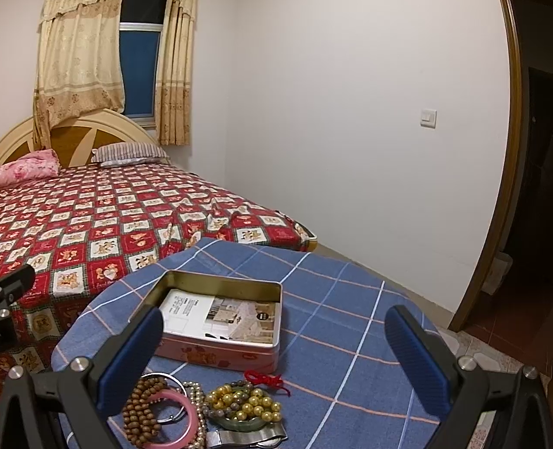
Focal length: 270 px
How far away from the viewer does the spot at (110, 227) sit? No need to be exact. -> That's 65 cm.
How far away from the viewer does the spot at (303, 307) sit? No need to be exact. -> That's 44 cm.
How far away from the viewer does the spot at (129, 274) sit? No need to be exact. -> That's 46 cm.
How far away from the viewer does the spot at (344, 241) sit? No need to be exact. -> That's 173 cm.
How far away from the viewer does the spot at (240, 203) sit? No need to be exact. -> That's 101 cm.
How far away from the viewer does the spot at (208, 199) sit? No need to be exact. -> That's 103 cm.
